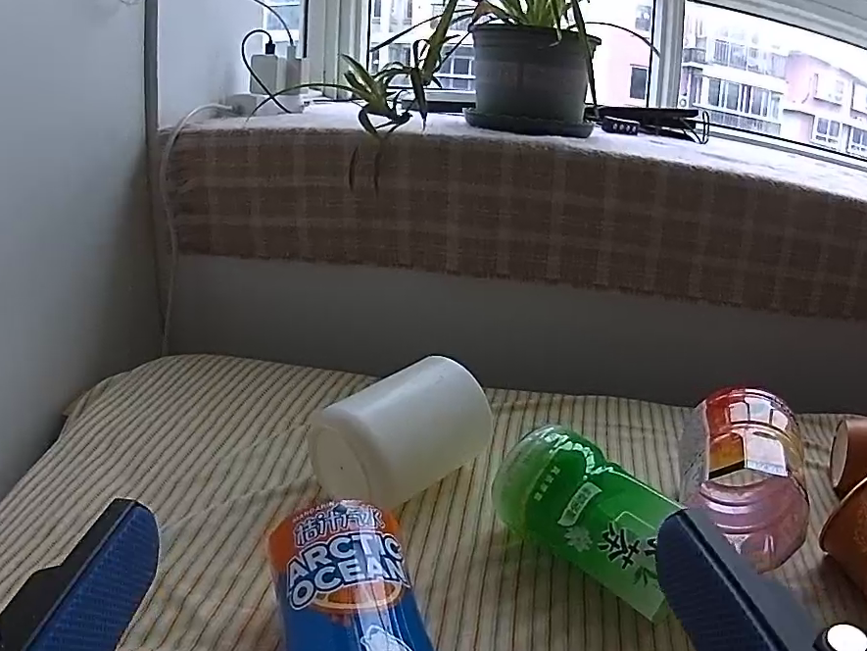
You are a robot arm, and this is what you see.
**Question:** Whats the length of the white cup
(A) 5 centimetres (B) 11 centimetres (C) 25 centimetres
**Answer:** B

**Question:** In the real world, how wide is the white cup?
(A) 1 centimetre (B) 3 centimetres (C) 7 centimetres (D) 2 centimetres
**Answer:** C

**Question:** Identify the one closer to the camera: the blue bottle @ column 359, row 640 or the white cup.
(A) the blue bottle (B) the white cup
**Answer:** A

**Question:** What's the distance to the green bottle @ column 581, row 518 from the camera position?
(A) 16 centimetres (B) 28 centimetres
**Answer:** B

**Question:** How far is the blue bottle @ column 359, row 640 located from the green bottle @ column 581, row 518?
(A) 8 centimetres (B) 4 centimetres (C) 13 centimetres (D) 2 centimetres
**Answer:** C

